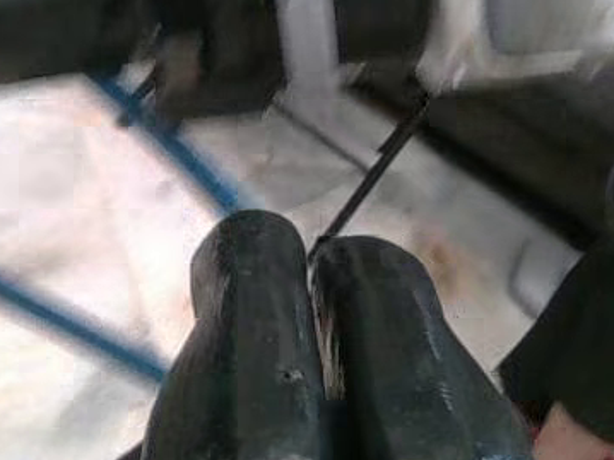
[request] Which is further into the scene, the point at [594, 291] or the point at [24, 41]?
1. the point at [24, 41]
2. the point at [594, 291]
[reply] 2.
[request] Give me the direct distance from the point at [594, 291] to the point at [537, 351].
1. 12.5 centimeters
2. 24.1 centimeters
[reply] 1.
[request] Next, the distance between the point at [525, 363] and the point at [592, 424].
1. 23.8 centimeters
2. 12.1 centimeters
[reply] 2.
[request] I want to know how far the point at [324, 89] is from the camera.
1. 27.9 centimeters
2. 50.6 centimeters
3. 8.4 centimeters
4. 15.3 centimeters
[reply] 4.
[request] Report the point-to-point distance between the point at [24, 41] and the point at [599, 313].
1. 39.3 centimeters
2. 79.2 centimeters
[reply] 2.
